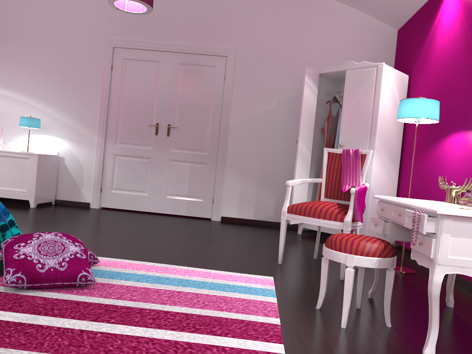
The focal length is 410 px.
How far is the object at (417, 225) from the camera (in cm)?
164.5
